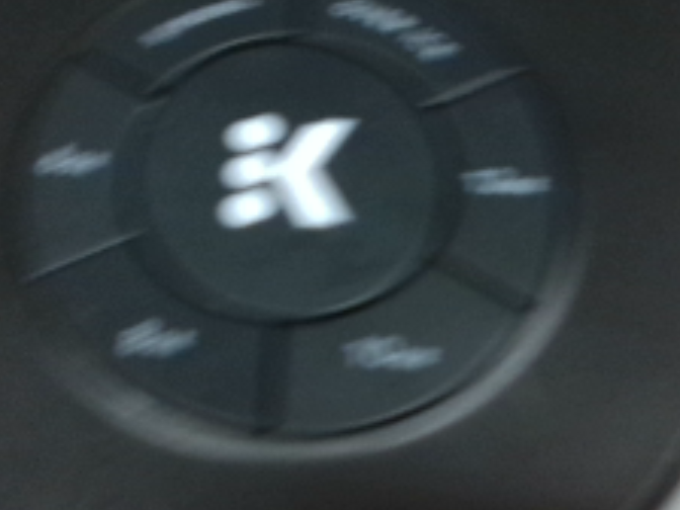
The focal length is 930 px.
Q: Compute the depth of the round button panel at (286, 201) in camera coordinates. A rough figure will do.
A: 4 inches.
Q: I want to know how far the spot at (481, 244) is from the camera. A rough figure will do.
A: 4 inches.
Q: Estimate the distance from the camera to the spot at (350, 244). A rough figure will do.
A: 4 inches.
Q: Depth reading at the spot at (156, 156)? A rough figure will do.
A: 5 inches.
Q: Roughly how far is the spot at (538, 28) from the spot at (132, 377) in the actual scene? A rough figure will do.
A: 3 inches.
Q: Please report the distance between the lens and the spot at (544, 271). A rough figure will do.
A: 4 inches.
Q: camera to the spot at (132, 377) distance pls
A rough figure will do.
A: 4 inches.
